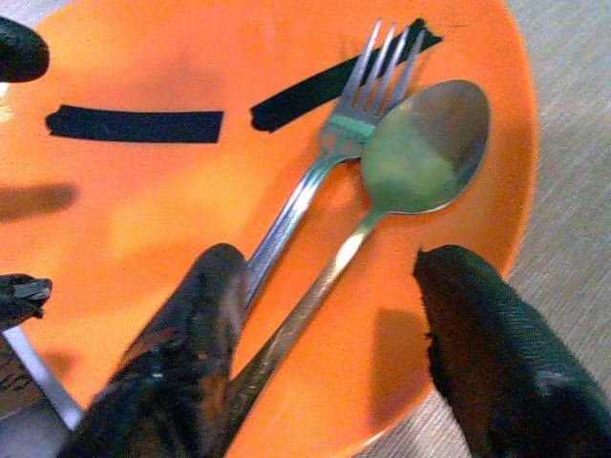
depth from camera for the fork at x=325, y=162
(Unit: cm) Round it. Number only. 14
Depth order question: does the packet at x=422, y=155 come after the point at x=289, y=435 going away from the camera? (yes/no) not in this picture
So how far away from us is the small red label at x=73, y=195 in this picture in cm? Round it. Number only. no small red label in view
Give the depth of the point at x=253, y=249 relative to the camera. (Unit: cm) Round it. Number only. 14
